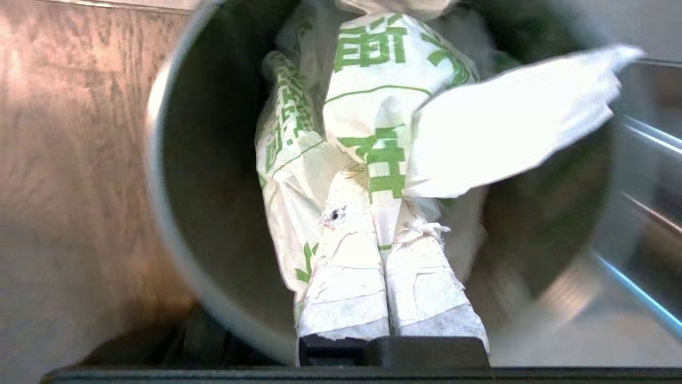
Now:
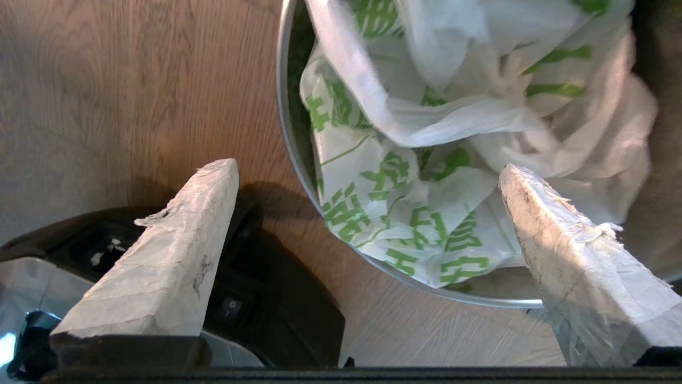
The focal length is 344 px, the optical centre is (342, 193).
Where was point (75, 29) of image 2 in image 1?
[33, 187]
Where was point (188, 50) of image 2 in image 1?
[140, 176]
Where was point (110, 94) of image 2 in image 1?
[80, 234]
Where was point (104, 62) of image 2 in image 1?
[67, 208]
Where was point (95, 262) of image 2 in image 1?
out of view
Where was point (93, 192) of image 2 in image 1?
[88, 328]
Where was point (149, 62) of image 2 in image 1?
[108, 196]
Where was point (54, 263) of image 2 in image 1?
out of view
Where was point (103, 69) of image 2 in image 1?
[67, 214]
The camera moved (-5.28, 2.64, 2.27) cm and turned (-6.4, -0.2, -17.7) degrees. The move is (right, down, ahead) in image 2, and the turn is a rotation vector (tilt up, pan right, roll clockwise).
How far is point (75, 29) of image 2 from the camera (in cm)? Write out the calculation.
Same point in image 1: (33, 187)
Lens distortion: small
With the camera's turn undone = (33, 187) rotated by (6.4, 0.2, 17.7) degrees = (51, 53)
Disparity in x = 51 - 75 = -24 px
Pixels from centre = 51 - 342 = -291 px
Depth = (focal length · move right - pixels from centre · move ahead) / disparity = (344 · (-5.28) - (-291) · 2.27) / (-24) = (-1816.32 - (-660.57)) / (-24) = -1155.75 / (-24) = 48.2 cm
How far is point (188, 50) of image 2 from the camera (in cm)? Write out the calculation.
Same point in image 1: (140, 176)
Lens distortion: small
With the camera's turn undone = (140, 176) rotated by (6.4, 0.2, 17.7) degrees = (158, 76)
Disparity in x = 158 - 188 = -30 px
Pixels from centre = 158 - 342 = -184 px
Depth = (focal length · move right - pixels from centre · move ahead) / disparity = (344 · (-5.28) - (-184) · 2.27) / (-30) = (-1816.32 - (-417.68)) / (-30) = -1398.64 / (-30) = 46.6 cm
